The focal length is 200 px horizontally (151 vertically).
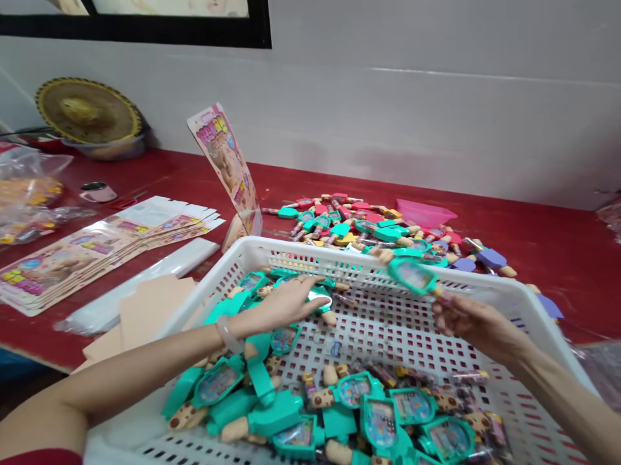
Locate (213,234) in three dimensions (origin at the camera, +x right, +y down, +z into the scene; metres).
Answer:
(-0.339, 0.009, 0.717)

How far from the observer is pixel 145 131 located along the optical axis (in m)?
1.15

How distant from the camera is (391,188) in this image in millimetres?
1048

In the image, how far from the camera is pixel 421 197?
3.248ft

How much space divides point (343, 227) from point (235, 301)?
1.362 feet

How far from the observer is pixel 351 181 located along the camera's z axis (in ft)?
3.61

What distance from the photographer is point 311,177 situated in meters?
1.12

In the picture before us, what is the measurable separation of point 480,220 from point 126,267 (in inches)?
51.70

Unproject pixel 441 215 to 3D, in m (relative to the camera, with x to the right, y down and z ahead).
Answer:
(0.491, -0.083, 0.755)

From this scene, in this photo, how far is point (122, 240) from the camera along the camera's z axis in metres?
0.67

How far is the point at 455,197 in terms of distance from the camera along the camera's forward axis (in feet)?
3.36

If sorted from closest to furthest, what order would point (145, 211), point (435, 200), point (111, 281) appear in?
point (111, 281)
point (145, 211)
point (435, 200)

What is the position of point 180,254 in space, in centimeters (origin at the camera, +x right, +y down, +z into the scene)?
(-39.0, 8.9, 62.1)

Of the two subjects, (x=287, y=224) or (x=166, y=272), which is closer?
(x=166, y=272)

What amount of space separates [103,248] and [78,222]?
23.9cm

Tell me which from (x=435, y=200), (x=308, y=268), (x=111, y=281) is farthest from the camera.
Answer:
(x=435, y=200)

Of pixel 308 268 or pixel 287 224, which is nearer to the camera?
pixel 308 268

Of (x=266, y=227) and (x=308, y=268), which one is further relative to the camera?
(x=266, y=227)

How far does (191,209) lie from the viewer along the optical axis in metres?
0.79

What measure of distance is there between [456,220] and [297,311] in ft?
2.81

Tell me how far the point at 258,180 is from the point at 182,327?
90.6cm

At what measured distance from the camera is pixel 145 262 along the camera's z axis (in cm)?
62.3

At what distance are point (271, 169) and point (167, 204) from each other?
0.57 metres
